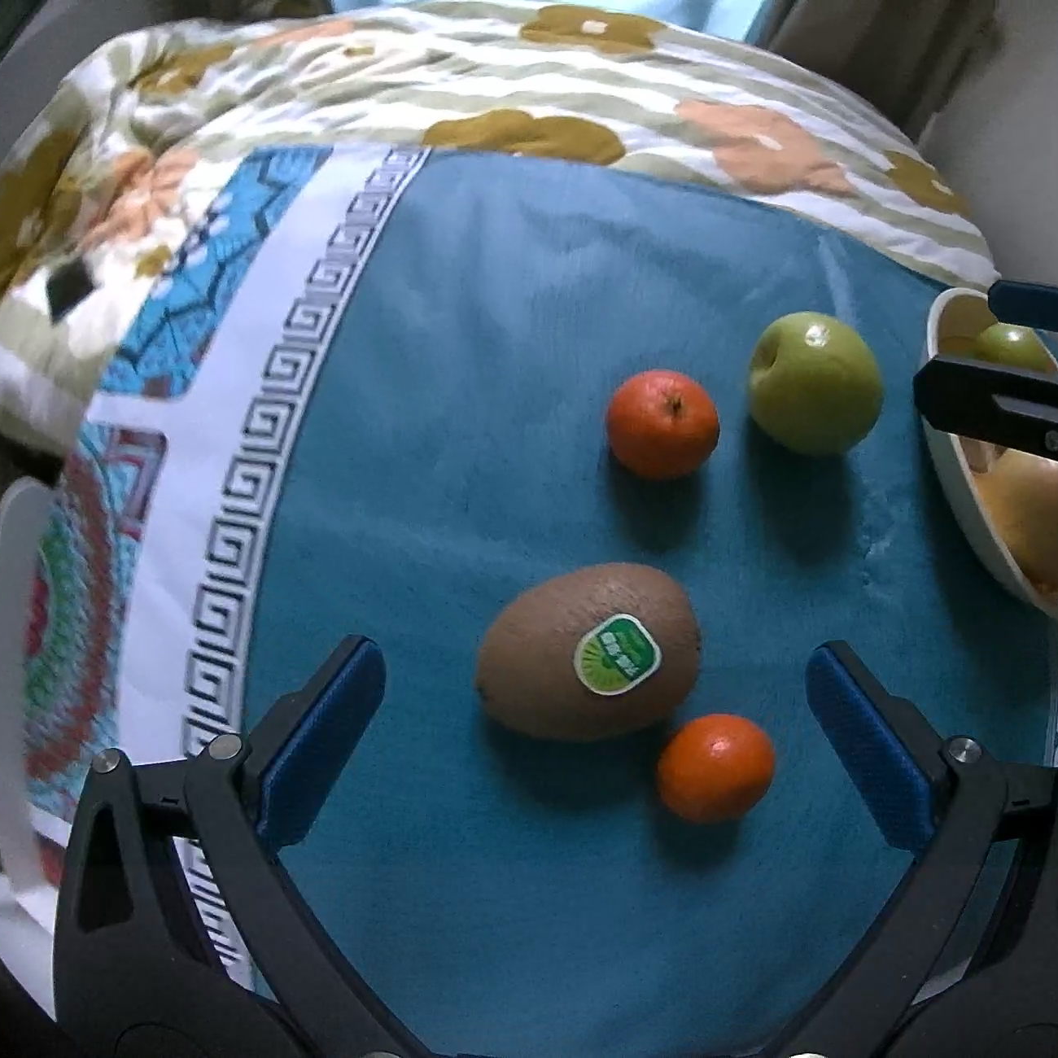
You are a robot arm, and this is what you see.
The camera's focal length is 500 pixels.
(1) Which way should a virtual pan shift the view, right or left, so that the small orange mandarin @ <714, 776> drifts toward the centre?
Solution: right
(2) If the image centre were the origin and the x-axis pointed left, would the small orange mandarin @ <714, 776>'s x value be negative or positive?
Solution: negative
